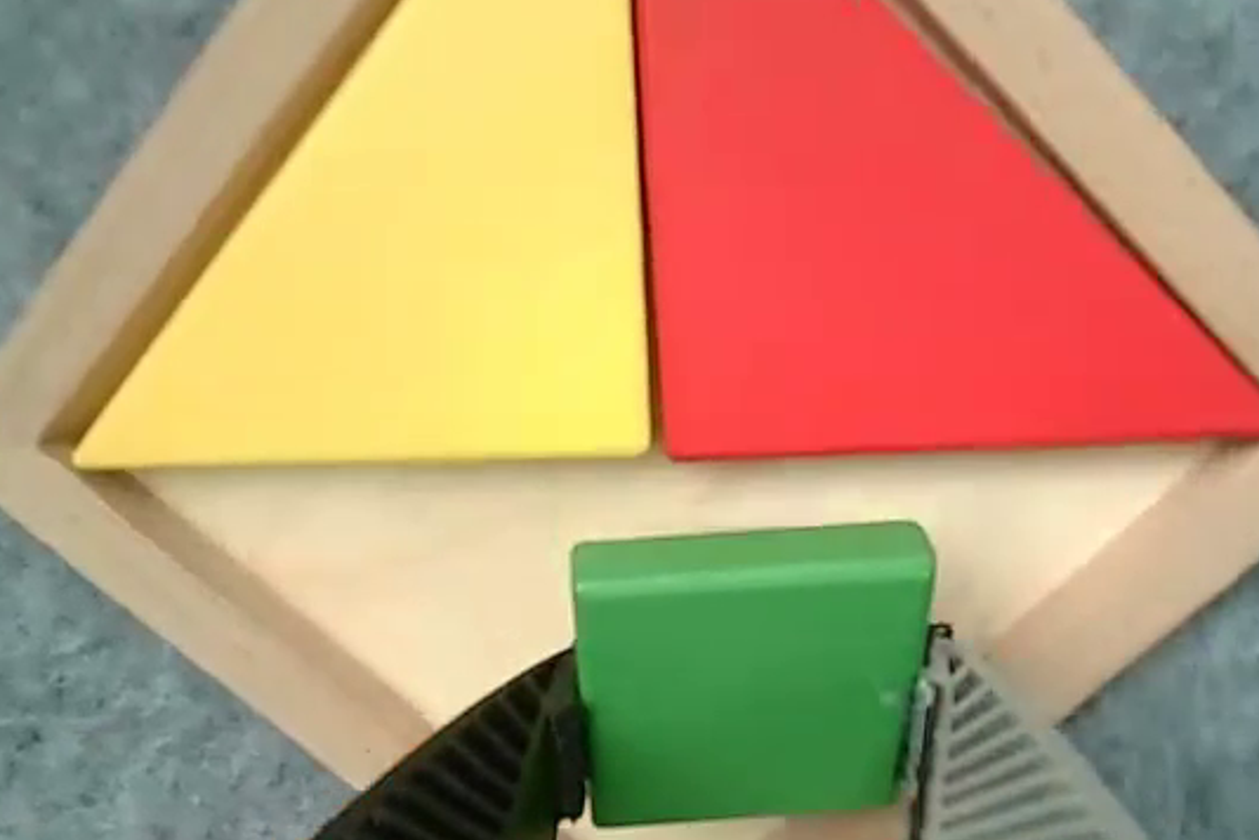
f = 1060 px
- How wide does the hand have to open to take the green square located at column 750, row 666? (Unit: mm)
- ~37 mm
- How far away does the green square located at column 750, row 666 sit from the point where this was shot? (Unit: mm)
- ~114 mm
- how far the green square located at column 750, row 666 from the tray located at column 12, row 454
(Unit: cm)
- ~9.0 cm
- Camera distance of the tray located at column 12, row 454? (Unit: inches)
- ~5.0 in
